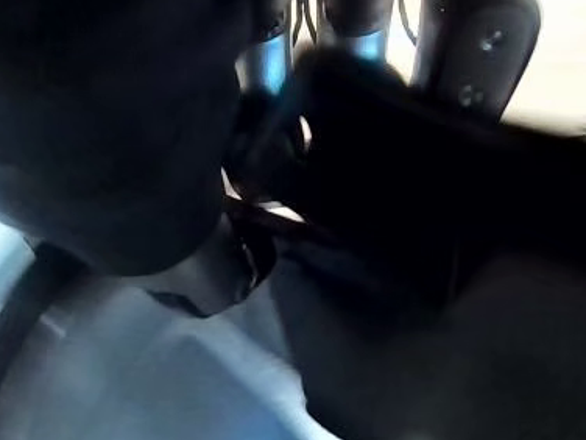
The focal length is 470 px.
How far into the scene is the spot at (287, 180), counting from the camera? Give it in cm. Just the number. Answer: 10.7
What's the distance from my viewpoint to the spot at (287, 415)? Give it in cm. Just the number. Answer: 10.6
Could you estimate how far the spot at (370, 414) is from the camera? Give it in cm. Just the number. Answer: 9.7
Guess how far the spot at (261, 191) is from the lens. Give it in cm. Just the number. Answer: 10.8
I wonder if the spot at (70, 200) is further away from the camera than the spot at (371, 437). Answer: no
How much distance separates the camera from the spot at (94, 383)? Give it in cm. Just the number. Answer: 13.2
